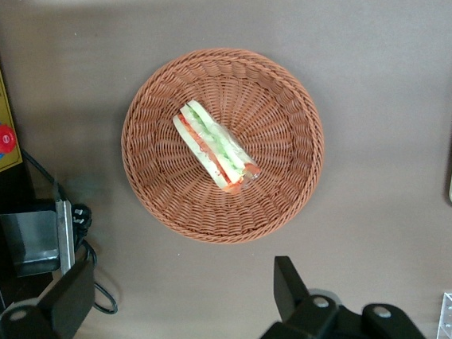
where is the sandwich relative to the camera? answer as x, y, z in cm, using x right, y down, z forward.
(-2.0, -1.3, 40.6)
